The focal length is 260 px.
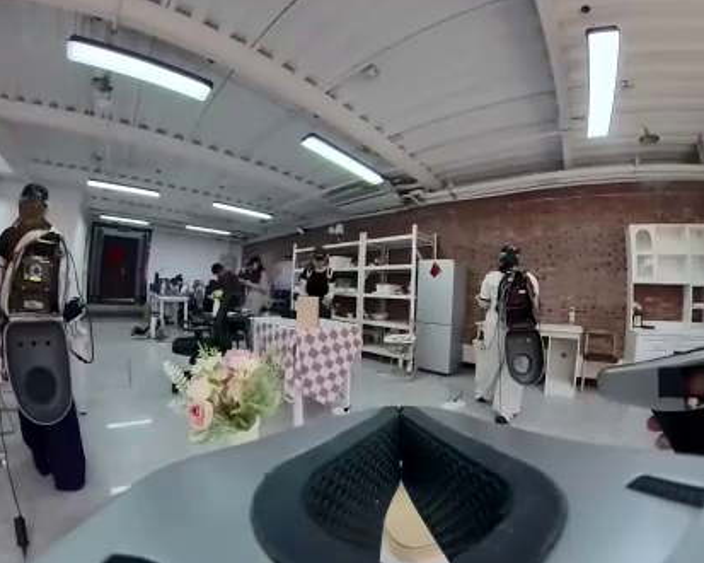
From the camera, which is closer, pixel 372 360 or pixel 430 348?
pixel 430 348

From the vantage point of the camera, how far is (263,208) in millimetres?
5464

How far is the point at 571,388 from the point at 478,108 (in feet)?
9.711

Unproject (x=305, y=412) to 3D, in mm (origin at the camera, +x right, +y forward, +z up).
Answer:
(-403, 2014, -1077)

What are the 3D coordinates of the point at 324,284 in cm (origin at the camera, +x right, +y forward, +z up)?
(-28.4, 267.2, -2.7)

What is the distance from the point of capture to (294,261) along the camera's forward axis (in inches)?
197.54

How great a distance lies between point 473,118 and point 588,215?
1.820 meters

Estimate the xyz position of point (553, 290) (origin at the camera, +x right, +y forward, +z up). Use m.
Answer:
(2.380, 2.493, -0.111)

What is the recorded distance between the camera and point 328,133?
272.6 cm

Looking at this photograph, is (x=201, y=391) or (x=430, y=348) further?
(x=430, y=348)

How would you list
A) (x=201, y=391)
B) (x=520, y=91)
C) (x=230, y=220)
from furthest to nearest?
(x=230, y=220) → (x=520, y=91) → (x=201, y=391)

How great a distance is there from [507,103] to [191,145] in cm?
360.2

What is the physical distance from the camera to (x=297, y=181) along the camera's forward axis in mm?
4042

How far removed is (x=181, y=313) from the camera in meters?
5.424

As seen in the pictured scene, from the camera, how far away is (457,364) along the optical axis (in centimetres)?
308.2

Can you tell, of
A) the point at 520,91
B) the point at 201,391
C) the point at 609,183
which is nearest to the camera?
the point at 201,391

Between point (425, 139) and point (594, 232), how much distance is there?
229.4cm

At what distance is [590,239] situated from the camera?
2205 mm

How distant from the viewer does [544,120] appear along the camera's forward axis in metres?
1.839

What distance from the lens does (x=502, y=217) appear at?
299.4 cm

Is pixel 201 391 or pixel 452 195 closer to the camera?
pixel 201 391

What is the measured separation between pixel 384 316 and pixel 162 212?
5.405m

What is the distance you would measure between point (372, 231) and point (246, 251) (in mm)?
3660
